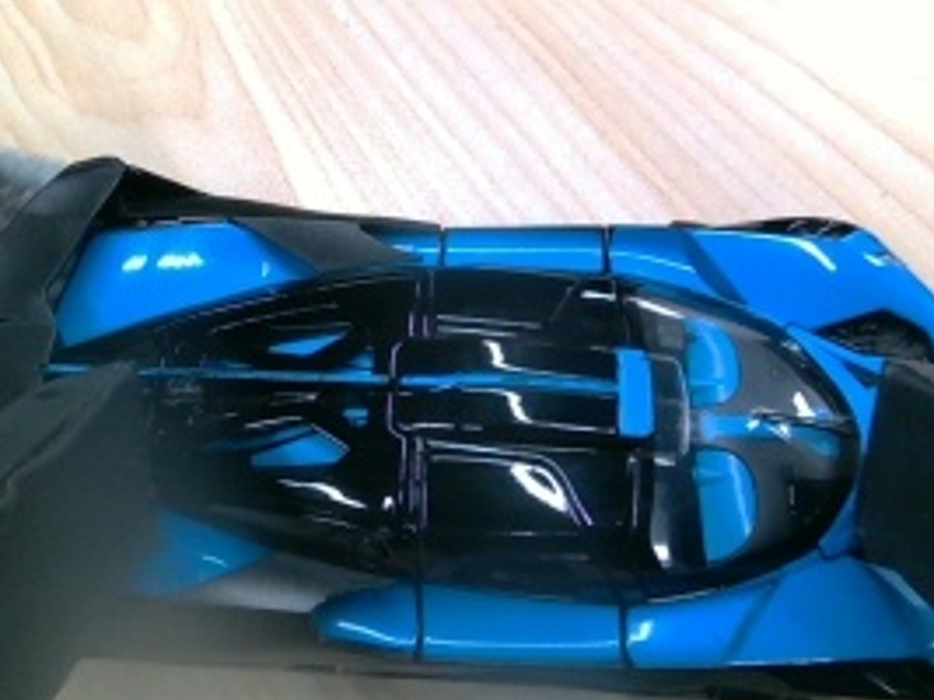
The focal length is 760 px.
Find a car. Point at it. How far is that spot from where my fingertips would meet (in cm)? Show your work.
Where the fingertips would meet: pixel (496, 393), depth ≈ 11.2 cm
Car: pixel (512, 442), depth ≈ 9.1 cm
Ahead = object depth − fingertip depth = 9.1 − 11.2 = -2.1 cm
Right of the fingertips ≈ 0.0 cm
Down from the fingertips ≈ 0.5 cm
Total distance = √(ahead² + right² + down²) = √((-2.1)² + 0.0² + 0.5²) = 2.2 cm
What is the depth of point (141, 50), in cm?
17.1
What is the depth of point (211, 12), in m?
0.176
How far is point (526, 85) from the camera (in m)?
0.161
